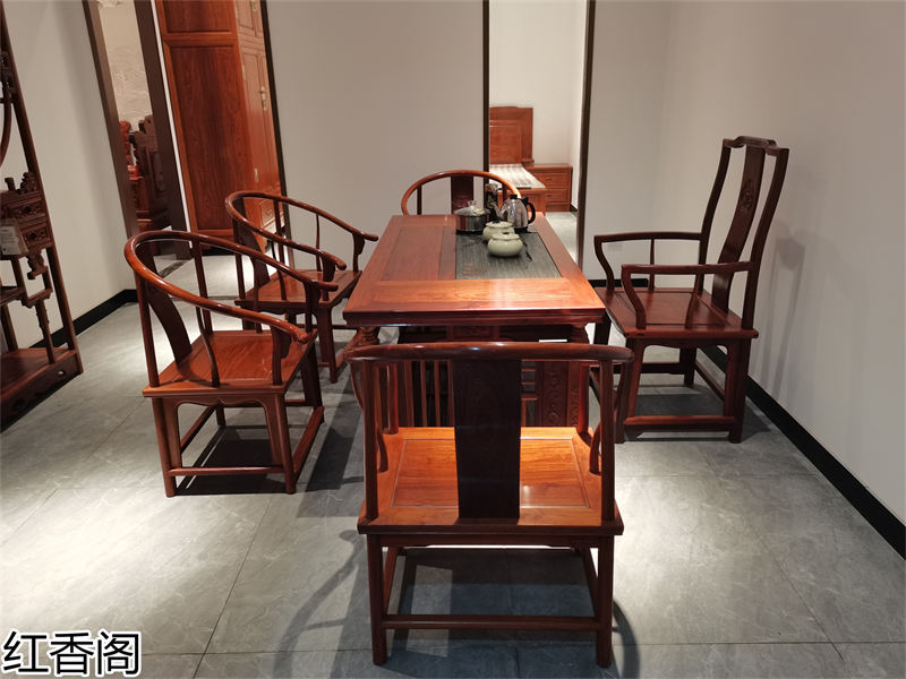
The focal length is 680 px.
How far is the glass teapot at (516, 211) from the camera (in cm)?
298.2
